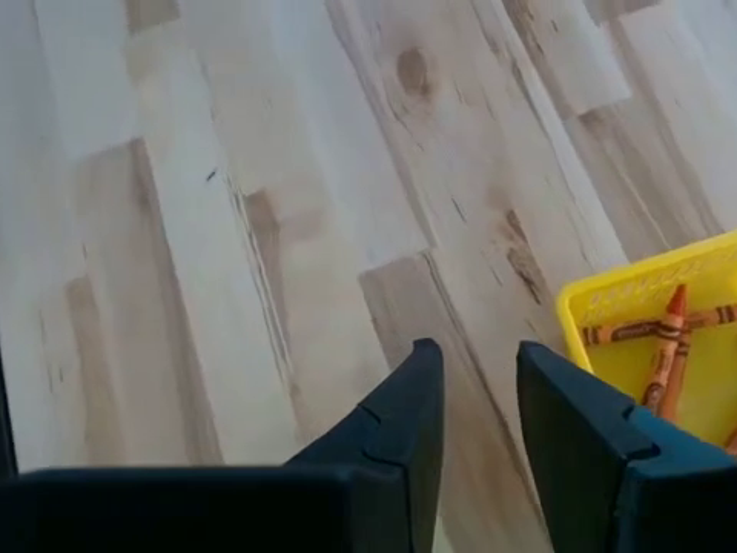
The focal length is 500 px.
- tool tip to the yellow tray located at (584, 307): 11 centimetres
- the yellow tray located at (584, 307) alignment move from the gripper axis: 5 centimetres right, 3 centimetres down
